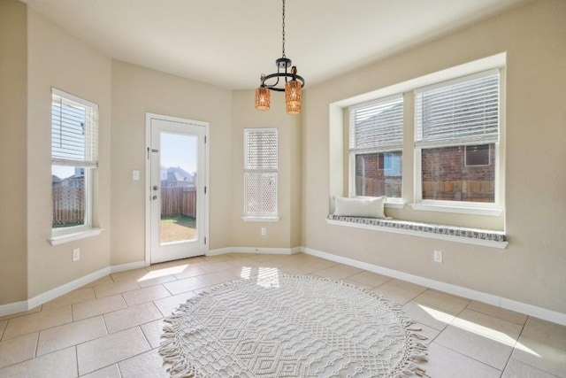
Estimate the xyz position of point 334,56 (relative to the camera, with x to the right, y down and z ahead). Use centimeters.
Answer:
(65, -167, 343)

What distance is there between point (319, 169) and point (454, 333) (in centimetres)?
276

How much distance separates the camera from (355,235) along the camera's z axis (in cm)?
389

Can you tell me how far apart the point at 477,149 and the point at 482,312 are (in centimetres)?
172

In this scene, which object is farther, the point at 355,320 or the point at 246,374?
the point at 355,320

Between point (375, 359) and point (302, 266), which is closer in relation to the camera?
point (375, 359)

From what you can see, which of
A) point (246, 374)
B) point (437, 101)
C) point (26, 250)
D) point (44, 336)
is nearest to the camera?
point (246, 374)

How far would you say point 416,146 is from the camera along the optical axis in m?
3.54

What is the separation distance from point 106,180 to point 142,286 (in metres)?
1.43

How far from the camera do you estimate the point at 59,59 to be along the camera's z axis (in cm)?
288

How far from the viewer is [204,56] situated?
3443mm

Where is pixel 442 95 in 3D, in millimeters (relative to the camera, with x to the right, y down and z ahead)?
(1945, -1142, 3324)

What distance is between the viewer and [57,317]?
2.41m

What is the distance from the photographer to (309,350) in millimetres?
1927

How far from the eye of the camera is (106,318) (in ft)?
7.85

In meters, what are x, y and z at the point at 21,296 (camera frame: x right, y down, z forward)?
(-2.42, 0.99, 2.53)

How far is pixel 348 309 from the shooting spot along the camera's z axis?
2.55 meters

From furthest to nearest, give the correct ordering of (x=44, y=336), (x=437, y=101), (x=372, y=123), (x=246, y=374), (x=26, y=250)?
(x=372, y=123) > (x=437, y=101) > (x=26, y=250) > (x=44, y=336) > (x=246, y=374)

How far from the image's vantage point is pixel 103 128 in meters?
3.46

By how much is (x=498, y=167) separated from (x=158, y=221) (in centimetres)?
429

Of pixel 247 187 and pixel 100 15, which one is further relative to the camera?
pixel 247 187

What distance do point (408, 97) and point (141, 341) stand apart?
3925 millimetres

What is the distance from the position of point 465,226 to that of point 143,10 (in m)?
4.00
